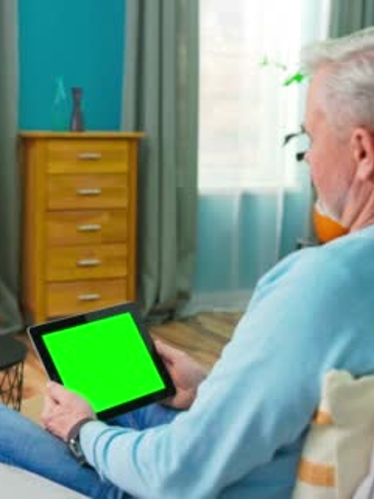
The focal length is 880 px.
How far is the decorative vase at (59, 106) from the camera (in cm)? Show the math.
Edge pixels: (61, 76), (60, 131)
Real size ≈ 24.9 cm
Size in pixels = √((61 − 60)² + (131 − 76)²) = 55 px
Distance from the camera = focal length × real size / size in pixels = 880 × 24.9 / 55 = 398.4 cm
